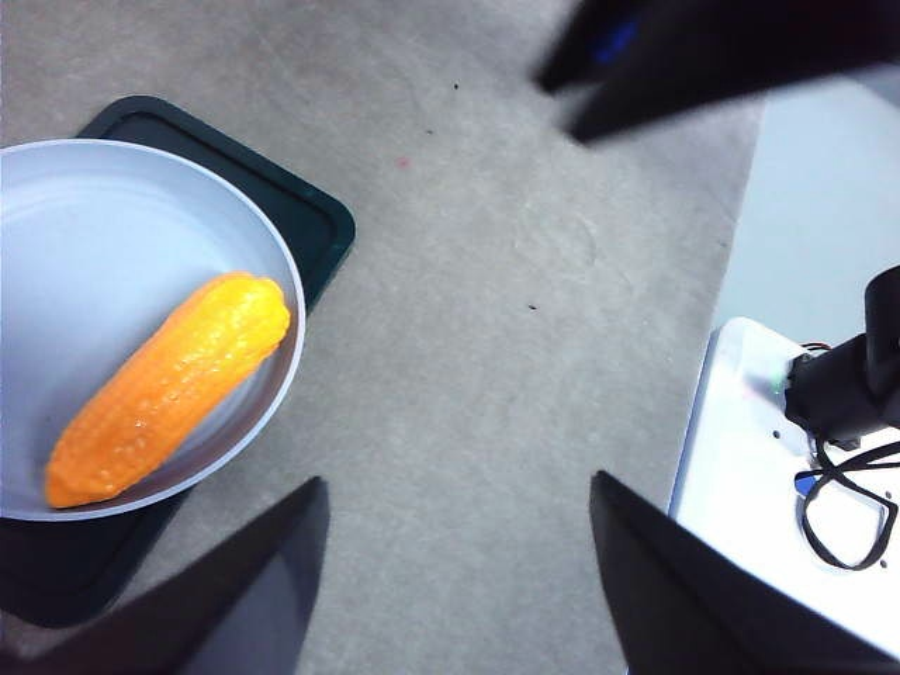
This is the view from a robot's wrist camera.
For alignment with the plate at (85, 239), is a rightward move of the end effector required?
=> Nope.
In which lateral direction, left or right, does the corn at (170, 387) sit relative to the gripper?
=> Left.
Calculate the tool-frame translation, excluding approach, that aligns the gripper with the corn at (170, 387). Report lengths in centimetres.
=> 13.4 cm left and 5.4 cm down.
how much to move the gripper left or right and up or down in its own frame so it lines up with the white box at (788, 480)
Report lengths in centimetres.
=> 22.0 cm right and 17.0 cm down.
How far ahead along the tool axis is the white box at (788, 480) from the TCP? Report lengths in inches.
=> 10.5 in.
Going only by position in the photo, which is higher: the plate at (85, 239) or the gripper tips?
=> The plate at (85, 239).
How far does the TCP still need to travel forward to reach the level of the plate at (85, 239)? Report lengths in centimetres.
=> 24.3 cm.
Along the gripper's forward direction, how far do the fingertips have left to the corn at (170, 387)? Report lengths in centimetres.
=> 16.4 cm.
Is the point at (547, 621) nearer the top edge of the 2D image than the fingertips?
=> Nope.
